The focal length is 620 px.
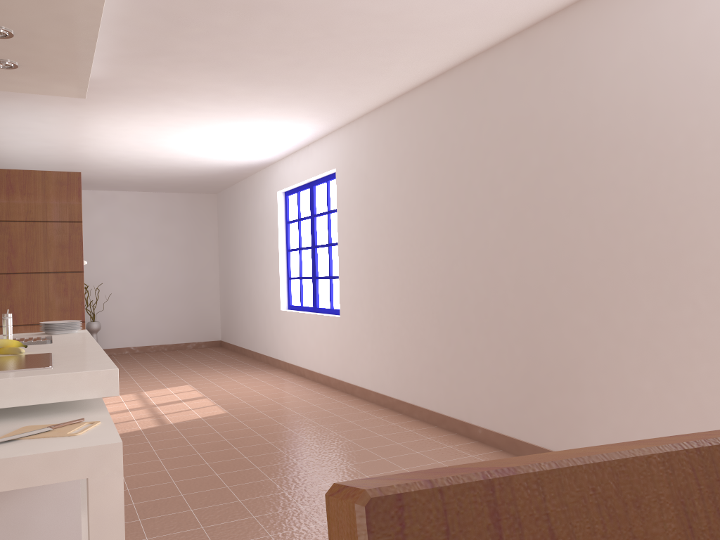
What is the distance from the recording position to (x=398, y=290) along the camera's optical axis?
4984 millimetres

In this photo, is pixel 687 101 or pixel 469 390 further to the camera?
pixel 469 390

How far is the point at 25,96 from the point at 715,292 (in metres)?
4.63

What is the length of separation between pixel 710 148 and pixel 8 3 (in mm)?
3102

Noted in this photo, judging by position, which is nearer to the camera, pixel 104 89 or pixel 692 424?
pixel 692 424

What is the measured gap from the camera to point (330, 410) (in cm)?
514

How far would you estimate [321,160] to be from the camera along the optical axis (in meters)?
6.31

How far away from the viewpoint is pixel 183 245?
9.97 metres

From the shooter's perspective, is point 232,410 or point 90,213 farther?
point 90,213

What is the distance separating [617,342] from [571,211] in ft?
2.38

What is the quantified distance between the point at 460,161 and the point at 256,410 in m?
2.65

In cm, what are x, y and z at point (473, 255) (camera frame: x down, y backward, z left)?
(-9, -409, -75)

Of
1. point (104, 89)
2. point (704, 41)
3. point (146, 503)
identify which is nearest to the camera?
point (704, 41)

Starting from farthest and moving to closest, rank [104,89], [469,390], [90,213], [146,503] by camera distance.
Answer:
[90,213] → [104,89] → [469,390] → [146,503]

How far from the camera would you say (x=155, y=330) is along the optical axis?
9.75 meters

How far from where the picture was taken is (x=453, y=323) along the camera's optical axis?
431 cm

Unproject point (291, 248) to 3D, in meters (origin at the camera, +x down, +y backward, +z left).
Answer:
(-0.26, -7.61, 0.84)

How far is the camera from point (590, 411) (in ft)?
10.6

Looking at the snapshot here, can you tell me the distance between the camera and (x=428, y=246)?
4571mm

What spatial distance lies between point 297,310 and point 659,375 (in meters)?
4.92

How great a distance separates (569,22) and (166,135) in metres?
3.98

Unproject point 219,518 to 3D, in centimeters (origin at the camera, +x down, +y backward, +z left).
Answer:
(115, -290, 65)

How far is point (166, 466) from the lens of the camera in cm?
373
